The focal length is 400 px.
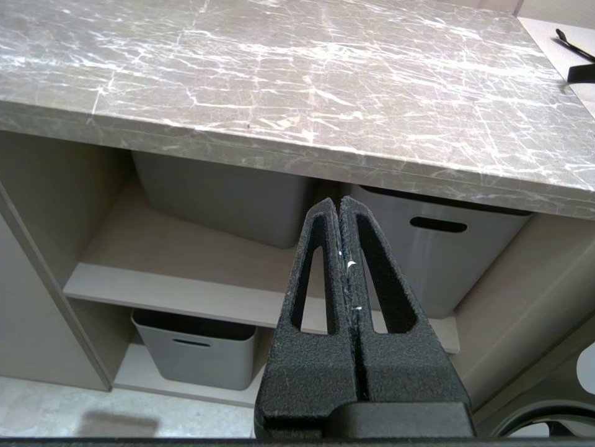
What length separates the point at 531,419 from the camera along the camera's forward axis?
46.6 centimetres

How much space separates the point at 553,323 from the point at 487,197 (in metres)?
0.250

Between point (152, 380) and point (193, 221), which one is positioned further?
point (152, 380)

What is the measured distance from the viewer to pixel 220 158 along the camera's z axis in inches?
14.39

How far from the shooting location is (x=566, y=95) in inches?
18.87

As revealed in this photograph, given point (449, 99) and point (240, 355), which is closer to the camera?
point (449, 99)

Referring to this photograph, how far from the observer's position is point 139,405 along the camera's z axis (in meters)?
0.957

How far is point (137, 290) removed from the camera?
696 millimetres

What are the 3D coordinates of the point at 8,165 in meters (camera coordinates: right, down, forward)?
(-0.366, -0.074, 0.513)

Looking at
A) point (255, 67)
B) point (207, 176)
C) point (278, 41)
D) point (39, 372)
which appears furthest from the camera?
point (39, 372)

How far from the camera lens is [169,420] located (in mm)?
944

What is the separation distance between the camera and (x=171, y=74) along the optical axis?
0.403m

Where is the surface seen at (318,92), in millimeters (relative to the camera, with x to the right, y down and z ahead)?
(22, -135, 413)

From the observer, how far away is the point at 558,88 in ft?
1.610

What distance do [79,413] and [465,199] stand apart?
0.984 meters

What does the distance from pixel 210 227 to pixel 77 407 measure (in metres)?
0.563

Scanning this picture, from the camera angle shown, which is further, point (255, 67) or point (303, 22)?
point (303, 22)

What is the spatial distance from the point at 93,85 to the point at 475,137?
366 millimetres

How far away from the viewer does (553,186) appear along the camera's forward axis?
0.357 m

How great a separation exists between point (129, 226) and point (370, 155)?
0.592 metres

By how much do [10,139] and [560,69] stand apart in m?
0.729

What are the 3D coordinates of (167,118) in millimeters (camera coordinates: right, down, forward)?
(-113, -92, 351)

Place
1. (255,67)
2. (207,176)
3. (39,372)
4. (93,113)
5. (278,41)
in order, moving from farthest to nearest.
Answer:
1. (39,372)
2. (207,176)
3. (278,41)
4. (255,67)
5. (93,113)
